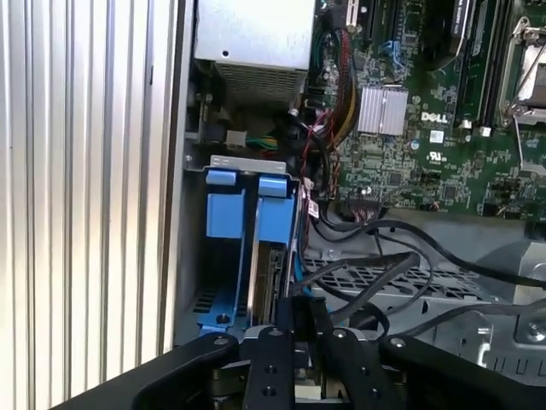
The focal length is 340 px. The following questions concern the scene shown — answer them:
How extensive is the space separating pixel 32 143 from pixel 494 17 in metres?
0.464

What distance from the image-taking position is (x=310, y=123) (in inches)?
12.16

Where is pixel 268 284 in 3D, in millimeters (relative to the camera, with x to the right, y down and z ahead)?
(-4, 48, 209)

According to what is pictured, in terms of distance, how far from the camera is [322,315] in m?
0.122

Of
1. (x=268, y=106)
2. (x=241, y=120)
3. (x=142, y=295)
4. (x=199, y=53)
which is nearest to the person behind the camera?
(x=199, y=53)

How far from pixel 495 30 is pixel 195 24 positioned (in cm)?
27.5

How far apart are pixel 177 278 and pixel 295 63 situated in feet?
0.451

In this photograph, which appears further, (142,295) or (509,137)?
(142,295)

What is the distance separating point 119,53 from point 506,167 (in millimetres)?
411

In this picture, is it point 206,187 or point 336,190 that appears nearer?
point 206,187

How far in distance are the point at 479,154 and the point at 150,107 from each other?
338 mm

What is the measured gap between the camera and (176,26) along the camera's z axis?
13.15 inches

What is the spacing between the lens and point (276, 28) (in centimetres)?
17.7

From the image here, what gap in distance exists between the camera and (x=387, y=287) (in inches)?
11.01

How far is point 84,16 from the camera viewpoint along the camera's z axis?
13.15 inches

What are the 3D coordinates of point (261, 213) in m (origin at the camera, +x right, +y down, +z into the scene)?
(-0.008, 0.004, 0.198)

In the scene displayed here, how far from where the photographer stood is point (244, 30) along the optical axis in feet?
0.579

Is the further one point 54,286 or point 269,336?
point 54,286

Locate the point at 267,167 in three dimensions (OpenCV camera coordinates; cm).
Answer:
(-0.4, -2.3, 19.5)

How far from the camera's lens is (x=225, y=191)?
198 mm

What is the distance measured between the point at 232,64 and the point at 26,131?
28.8 centimetres

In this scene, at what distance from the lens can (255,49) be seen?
0.178 meters

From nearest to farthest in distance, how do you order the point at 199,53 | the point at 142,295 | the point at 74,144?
1. the point at 199,53
2. the point at 74,144
3. the point at 142,295
